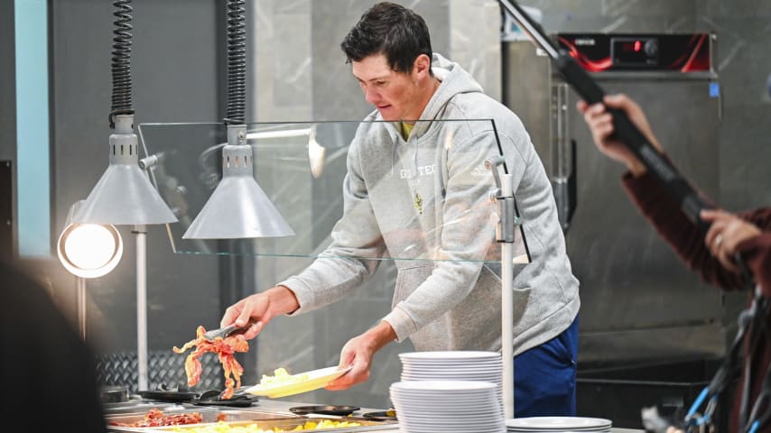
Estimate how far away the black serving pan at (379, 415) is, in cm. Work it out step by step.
Endpoints: (362, 416), (396, 414)
Physical span ≈ 8.1 cm
Span in the image = √((396 - 362)² + (416 - 414)²) = 34 px
Focal length ≈ 2380 px
Distance = focal length · physical span / span in the image = 2380 · 8.1 / 34 = 567.0 cm
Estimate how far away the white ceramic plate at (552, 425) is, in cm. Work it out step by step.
Endpoints: (505, 424), (612, 424)
Physical span ≈ 20.4 cm
Span in the image = 612 - 505 = 107 px
Distance = focal length · physical span / span in the image = 2380 · 20.4 / 107 = 453.8 cm
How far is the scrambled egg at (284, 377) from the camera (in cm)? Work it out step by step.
Endpoints: (259, 381), (303, 373)
Physical span ≈ 10.8 cm
Span in the image = √((303 - 259)² + (381 - 373)²) = 45 px
Distance = focal length · physical span / span in the image = 2380 · 10.8 / 45 = 571.2 cm
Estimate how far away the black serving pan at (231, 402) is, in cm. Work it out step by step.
Endpoints: (192, 400), (258, 400)
Physical span ≈ 17.2 cm
Span in the image = 258 - 192 = 66 px
Distance = focal length · physical span / span in the image = 2380 · 17.2 / 66 = 620.2 cm
